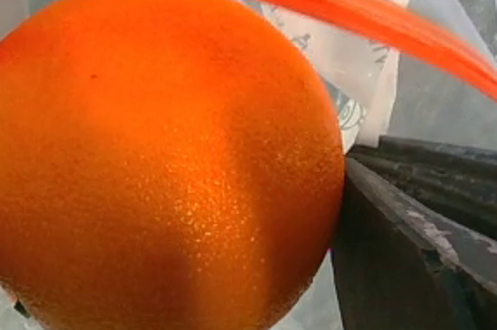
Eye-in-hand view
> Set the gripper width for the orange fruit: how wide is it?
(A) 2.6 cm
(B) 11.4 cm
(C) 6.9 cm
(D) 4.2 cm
(C) 6.9 cm
